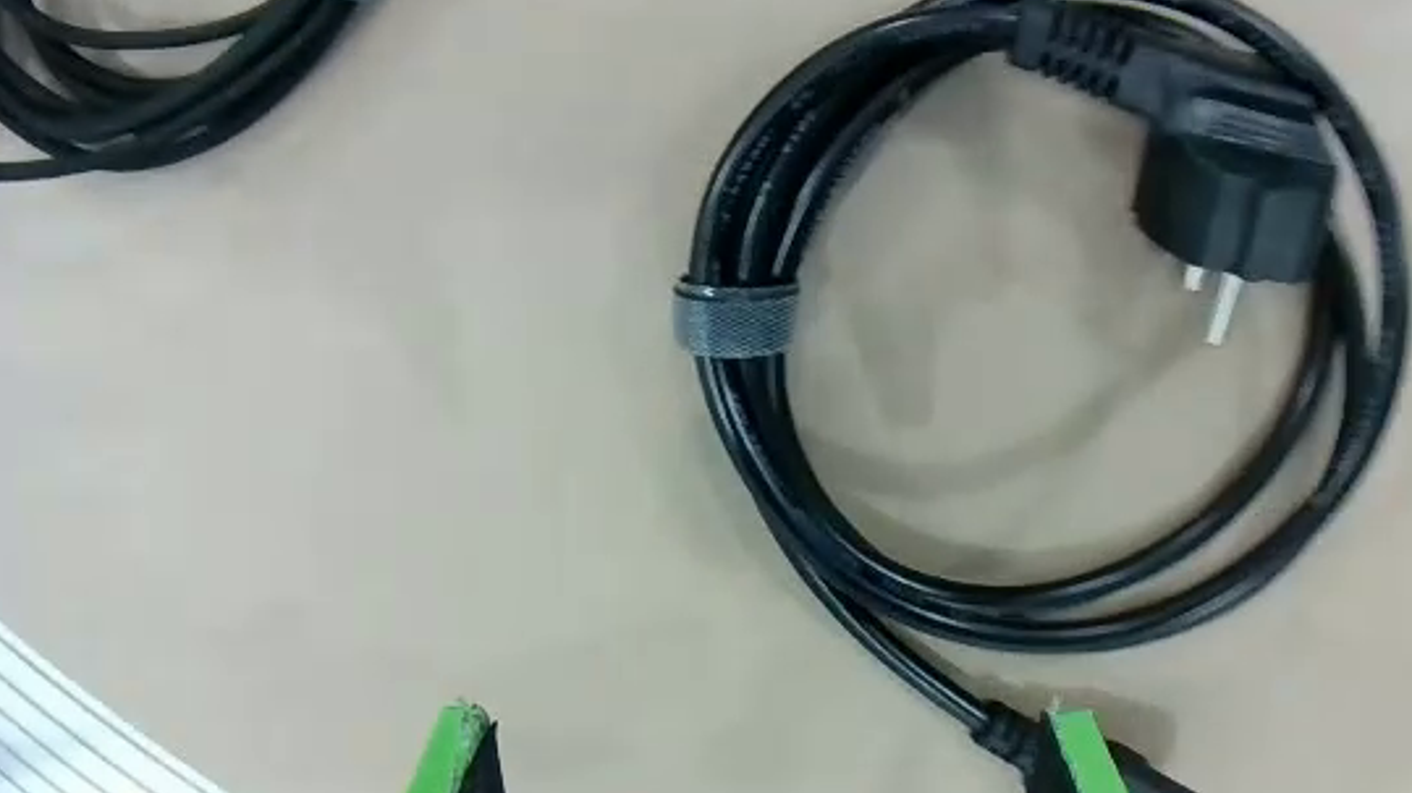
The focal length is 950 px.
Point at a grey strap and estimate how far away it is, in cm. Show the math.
Pixel: (716, 320)
Opposite edges: (673, 318), (793, 323)
Span in pixels = sqrt((793 - 673)**2 + (323 - 318)**2) = 120 px
Physical span ~ 2.1 cm
Depth = focal length * physical span / span in pixels = 950 * 2.1 / 120 = 16.6 cm
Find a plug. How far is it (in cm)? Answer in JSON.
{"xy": [1235, 194], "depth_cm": 13.7}
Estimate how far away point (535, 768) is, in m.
0.229
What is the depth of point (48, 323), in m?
0.190
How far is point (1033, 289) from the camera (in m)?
0.177
